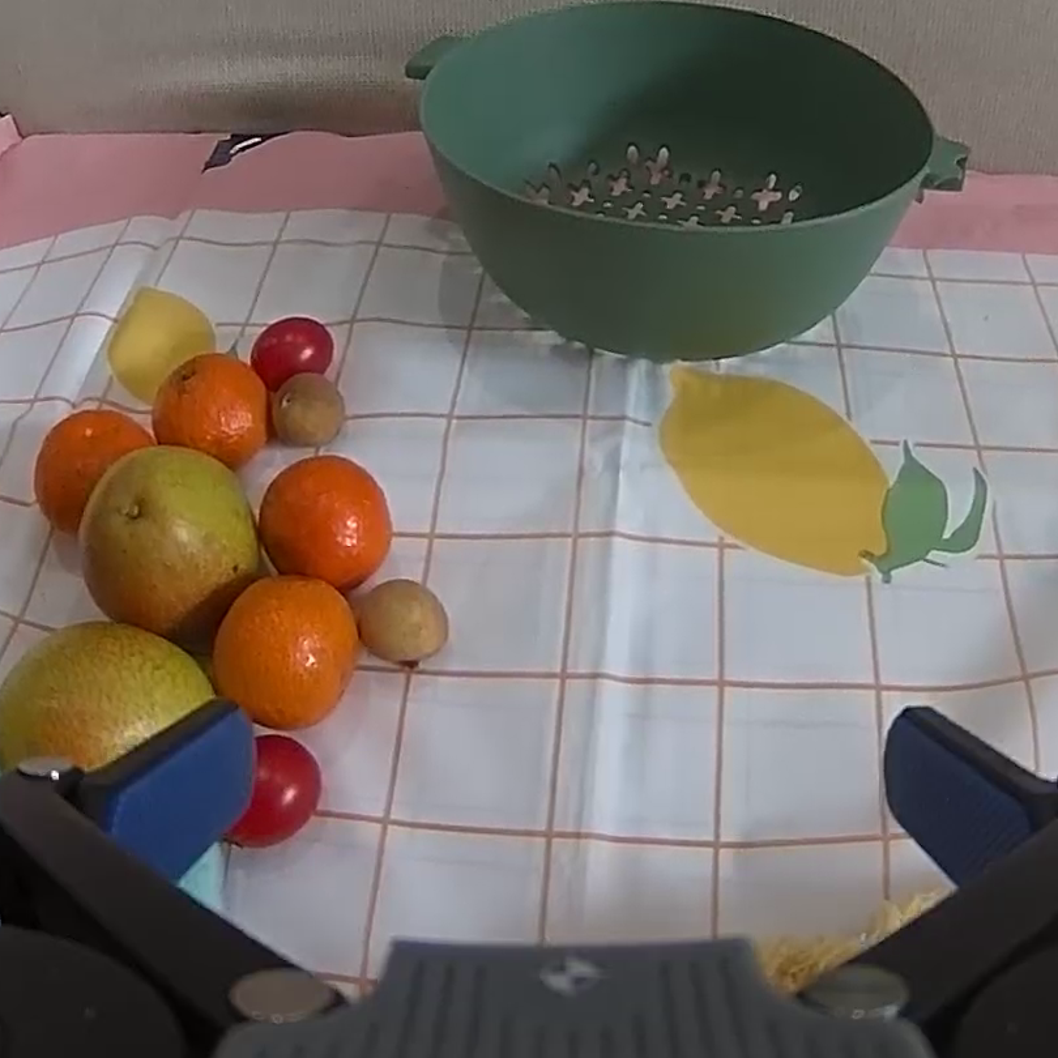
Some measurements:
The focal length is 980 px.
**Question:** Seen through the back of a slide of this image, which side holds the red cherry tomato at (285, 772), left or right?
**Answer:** Right

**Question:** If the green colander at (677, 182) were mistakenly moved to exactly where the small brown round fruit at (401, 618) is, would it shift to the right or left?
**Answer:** Left

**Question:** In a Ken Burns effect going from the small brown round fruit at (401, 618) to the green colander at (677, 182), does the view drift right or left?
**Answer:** Right

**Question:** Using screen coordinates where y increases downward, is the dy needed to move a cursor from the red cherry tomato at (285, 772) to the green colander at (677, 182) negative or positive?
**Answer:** Negative

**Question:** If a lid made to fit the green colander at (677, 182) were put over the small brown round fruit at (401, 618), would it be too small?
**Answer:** No

